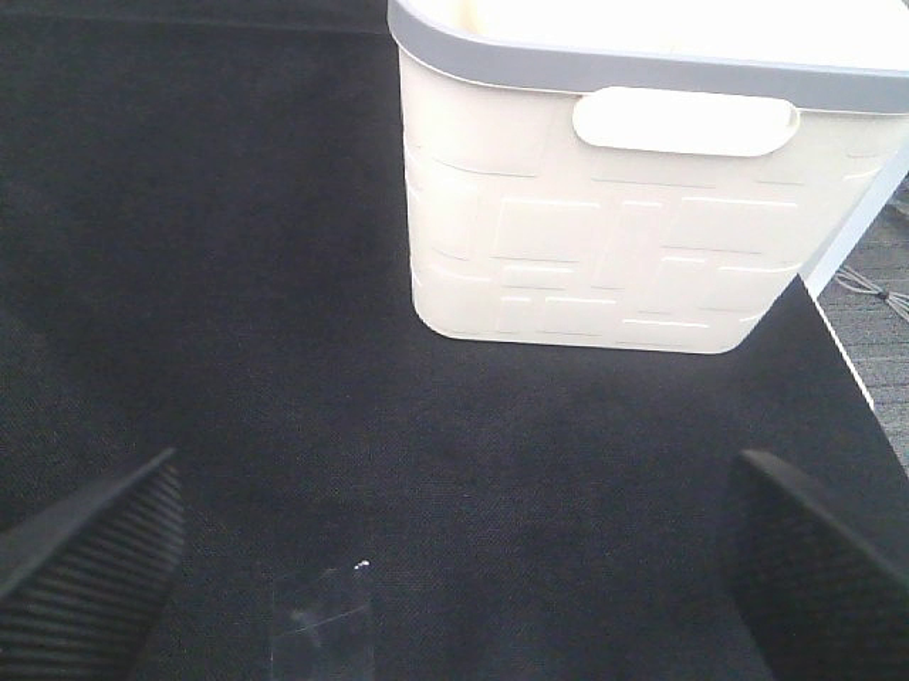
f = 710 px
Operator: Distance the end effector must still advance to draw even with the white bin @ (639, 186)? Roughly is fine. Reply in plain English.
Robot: Ignoring sideways offset, the white bin is ahead of the fingertips along the gripper's axis by 22 centimeters.
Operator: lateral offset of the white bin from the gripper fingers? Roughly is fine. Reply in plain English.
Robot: The side offset from the fingertips to the white bin works out to 9 centimeters to the right.
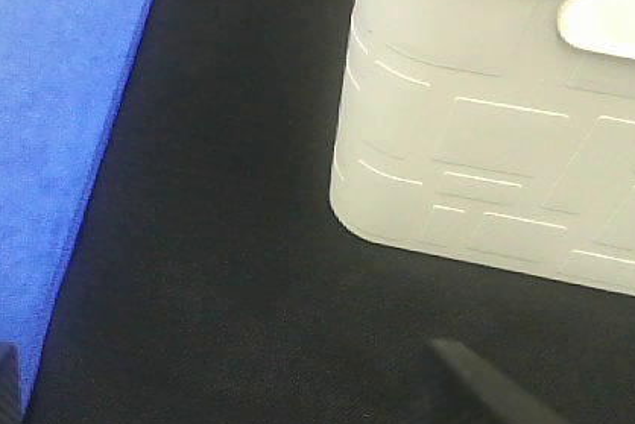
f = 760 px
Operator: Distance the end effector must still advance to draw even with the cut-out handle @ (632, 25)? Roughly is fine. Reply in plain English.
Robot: Ignoring sideways offset, the cut-out handle @ (632, 25) is ahead of the fingertips along the gripper's axis by 17 centimeters.
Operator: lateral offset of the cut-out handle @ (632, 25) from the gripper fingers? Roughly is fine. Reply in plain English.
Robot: The side offset from the fingertips to the cut-out handle @ (632, 25) works out to 15 centimeters to the right.
